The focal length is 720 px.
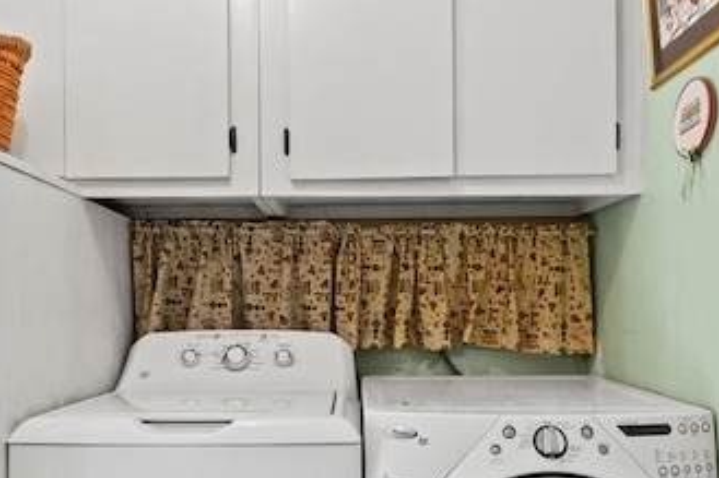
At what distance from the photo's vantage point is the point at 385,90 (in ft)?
5.71

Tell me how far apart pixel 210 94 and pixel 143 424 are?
2.64 feet

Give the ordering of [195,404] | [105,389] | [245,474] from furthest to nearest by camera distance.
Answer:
[105,389]
[195,404]
[245,474]

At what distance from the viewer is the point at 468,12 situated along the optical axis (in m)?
1.75

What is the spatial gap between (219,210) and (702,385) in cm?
133

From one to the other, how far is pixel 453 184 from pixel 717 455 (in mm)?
820

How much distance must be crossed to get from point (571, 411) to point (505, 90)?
2.57 ft

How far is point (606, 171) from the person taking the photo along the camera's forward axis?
1.72 m

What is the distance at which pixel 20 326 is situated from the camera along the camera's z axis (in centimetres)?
135

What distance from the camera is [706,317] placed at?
138 cm

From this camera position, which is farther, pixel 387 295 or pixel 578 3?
pixel 387 295

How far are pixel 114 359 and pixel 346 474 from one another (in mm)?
879

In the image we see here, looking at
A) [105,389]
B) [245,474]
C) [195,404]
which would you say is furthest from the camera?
[105,389]

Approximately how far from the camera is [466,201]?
6.55 feet

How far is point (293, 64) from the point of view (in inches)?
68.7

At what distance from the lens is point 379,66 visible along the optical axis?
68.6 inches

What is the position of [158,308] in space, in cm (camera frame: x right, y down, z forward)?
(-56, 20, 201)

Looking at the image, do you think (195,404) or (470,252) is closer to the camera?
(195,404)

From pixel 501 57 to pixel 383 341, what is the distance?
83cm

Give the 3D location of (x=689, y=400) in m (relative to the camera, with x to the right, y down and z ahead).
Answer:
(0.67, 0.33, 1.45)

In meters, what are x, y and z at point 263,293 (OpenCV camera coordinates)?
(-0.28, 0.16, 2.06)

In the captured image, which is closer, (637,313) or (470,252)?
(637,313)

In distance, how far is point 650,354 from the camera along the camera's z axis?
5.49 feet
